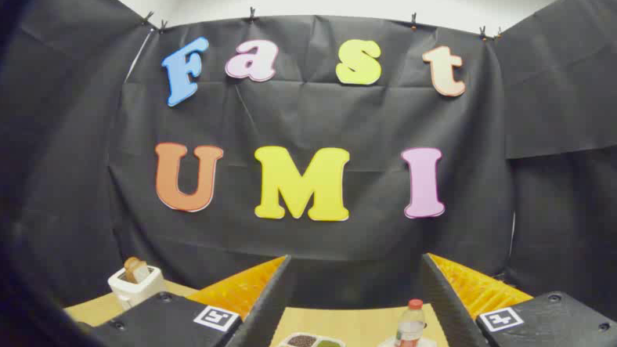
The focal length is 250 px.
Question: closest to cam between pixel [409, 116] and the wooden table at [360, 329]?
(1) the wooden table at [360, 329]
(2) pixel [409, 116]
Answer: (1) the wooden table at [360, 329]

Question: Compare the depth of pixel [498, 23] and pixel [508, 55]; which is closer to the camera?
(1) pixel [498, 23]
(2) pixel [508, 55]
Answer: (2) pixel [508, 55]

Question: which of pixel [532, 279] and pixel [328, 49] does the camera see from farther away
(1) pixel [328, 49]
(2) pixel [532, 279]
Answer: (1) pixel [328, 49]

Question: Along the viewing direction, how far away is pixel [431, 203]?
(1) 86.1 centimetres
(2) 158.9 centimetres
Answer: (1) 86.1 centimetres

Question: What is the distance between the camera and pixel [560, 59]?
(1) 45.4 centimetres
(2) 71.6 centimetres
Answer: (1) 45.4 centimetres

